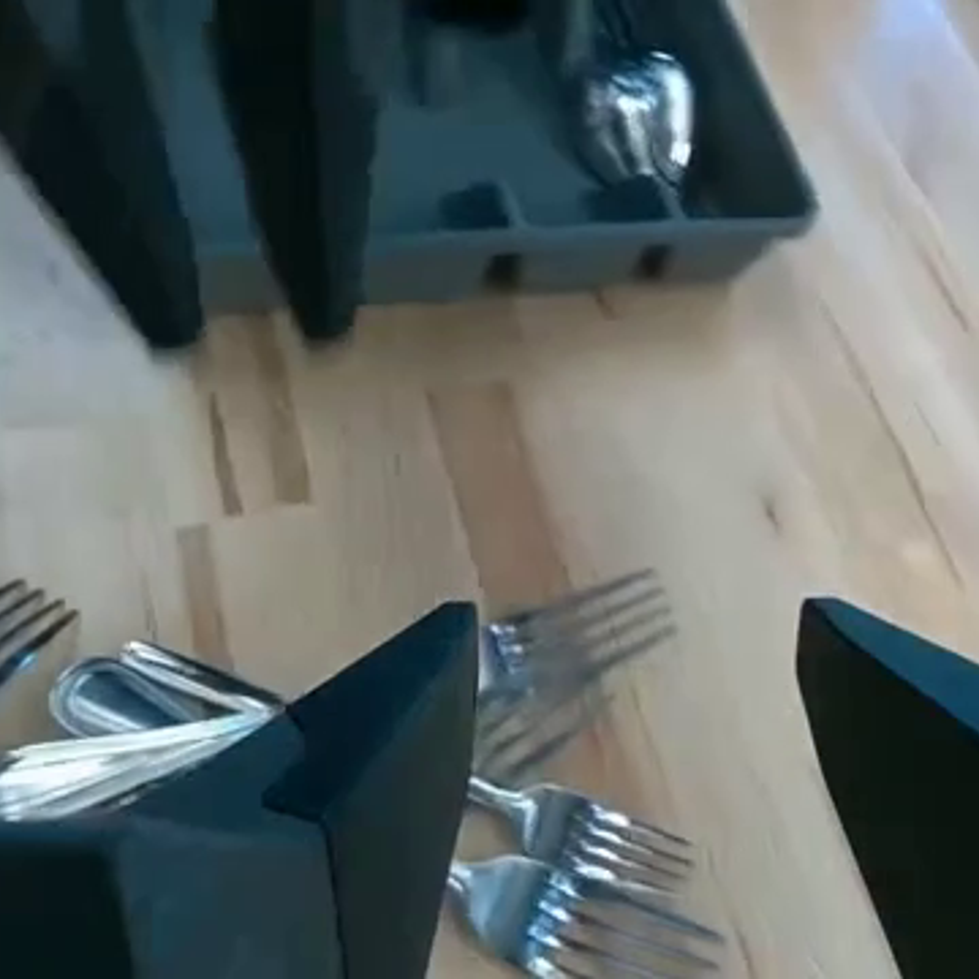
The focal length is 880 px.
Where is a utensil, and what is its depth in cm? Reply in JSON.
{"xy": [575, 833], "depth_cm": 25.6}
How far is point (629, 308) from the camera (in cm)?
34.6
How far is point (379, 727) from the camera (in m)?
0.07
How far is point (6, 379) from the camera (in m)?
0.28
